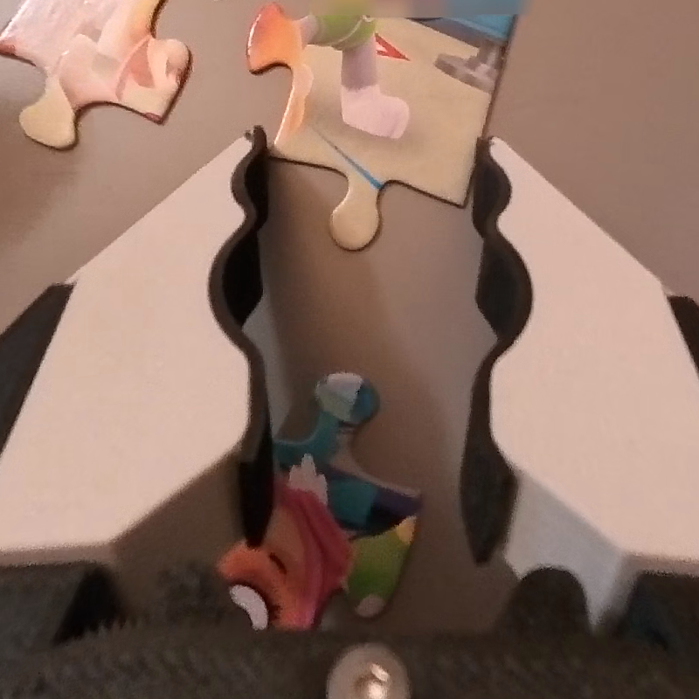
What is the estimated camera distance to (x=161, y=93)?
151 millimetres

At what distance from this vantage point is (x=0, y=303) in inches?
6.02

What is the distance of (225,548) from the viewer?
8.0 cm

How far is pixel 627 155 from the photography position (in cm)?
14.8

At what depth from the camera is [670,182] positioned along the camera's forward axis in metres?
0.15

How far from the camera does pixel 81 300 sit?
0.302ft

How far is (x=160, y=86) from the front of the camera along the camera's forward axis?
0.15m

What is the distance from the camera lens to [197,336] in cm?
8.7
